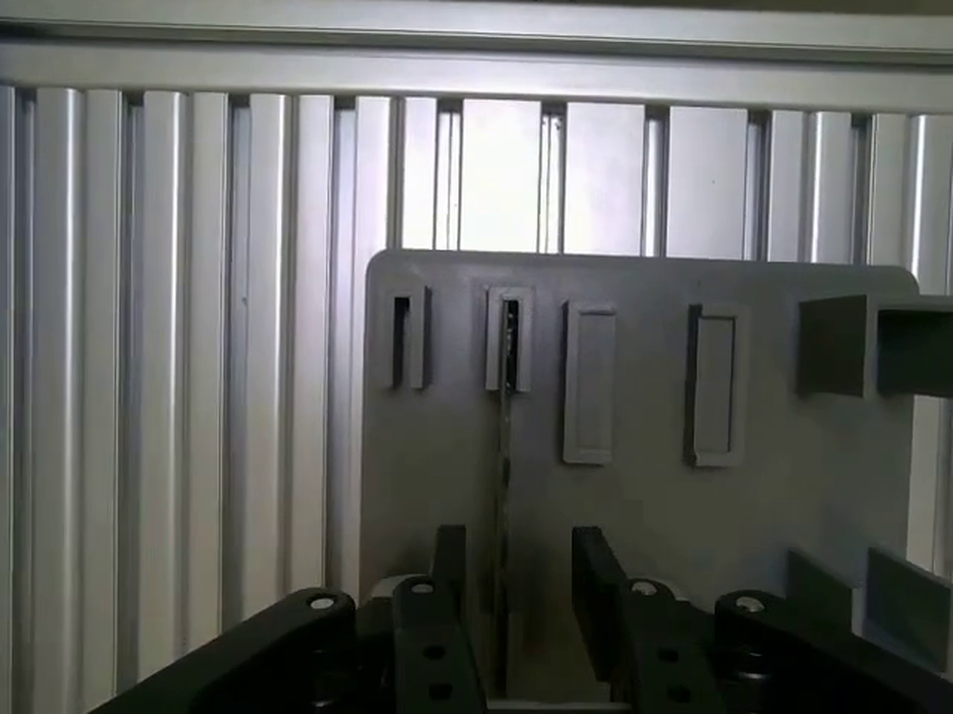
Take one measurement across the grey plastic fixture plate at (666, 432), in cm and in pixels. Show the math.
Actual size ≈ 20.6 cm
Edge pixels: (362, 471), (906, 488)
Apparent size = √((906 − 362)² + (488 − 471)²) = 544 px
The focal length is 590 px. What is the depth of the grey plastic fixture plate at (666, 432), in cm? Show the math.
Depth = focal length × actual size / apparent size = 590 × 20.6 / 544 = 22.3 cm
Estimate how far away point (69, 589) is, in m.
0.224
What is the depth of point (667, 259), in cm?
21.6
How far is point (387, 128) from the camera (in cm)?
22.2
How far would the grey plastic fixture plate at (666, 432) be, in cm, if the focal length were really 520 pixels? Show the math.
Depth = focal length × actual size / apparent size = 520 × 20.6 / 544 = 19.7 cm
